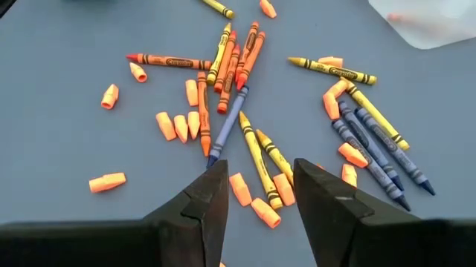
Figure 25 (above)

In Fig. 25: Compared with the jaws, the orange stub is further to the left in the image.
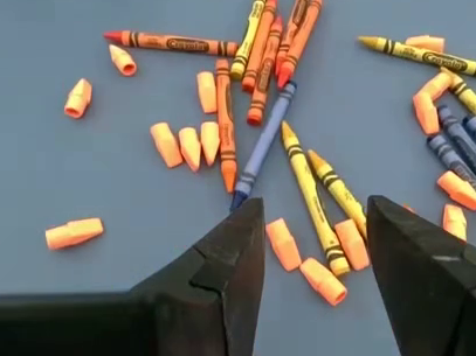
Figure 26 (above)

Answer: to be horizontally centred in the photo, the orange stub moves right.
